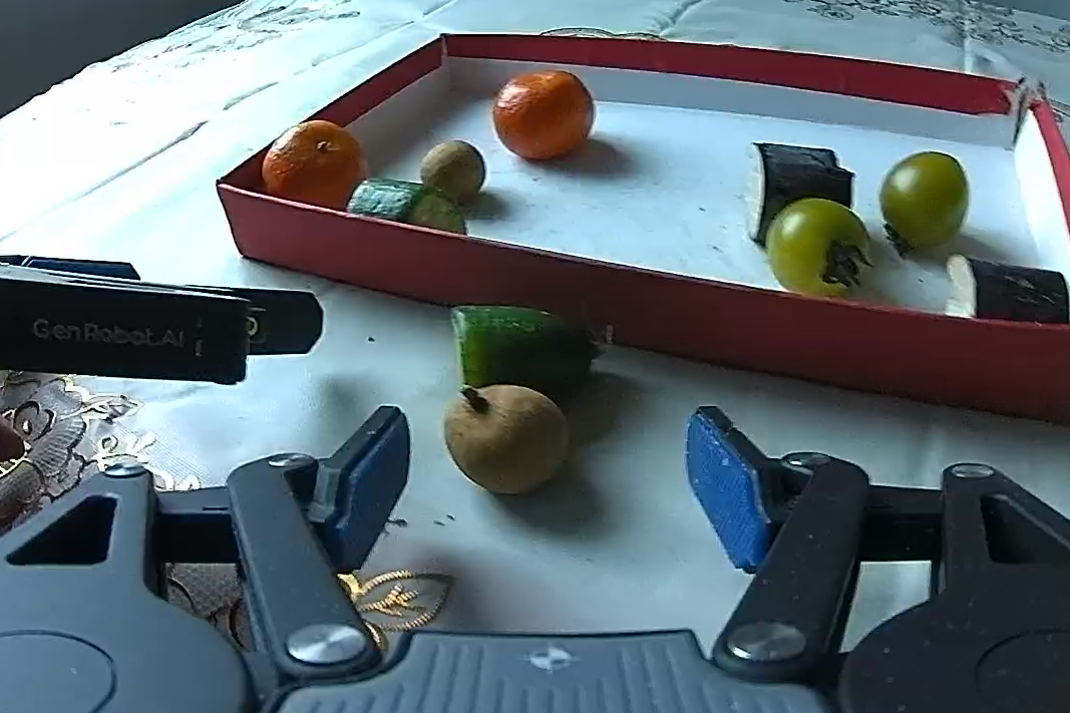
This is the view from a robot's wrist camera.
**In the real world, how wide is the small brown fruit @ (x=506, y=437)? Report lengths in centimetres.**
About 3.0 centimetres.

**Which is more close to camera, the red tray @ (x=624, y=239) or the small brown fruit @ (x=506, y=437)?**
The small brown fruit.

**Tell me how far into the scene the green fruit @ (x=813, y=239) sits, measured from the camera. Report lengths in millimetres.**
About 225 millimetres.

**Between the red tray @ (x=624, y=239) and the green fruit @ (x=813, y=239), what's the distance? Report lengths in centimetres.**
About 7.8 centimetres.

